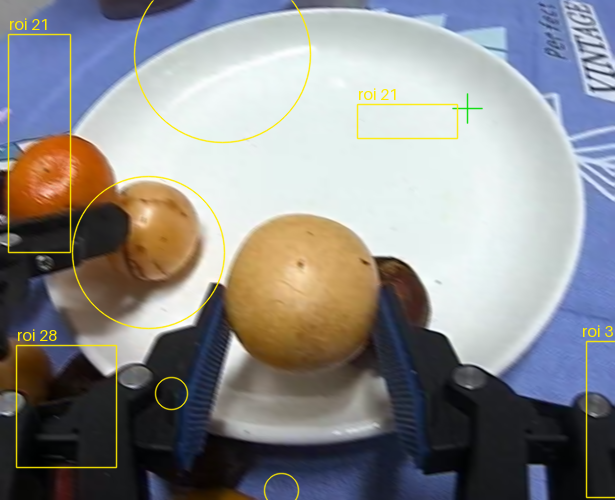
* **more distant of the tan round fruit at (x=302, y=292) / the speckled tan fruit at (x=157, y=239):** speckled tan fruit
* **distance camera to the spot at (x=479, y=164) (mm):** 203
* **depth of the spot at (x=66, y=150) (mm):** 137
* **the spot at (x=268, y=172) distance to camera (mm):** 220
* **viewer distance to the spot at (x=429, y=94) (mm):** 231
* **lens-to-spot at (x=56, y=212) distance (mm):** 130
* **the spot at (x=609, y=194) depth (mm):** 191
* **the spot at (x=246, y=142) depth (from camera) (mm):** 233
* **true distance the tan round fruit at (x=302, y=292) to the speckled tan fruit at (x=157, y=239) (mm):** 83
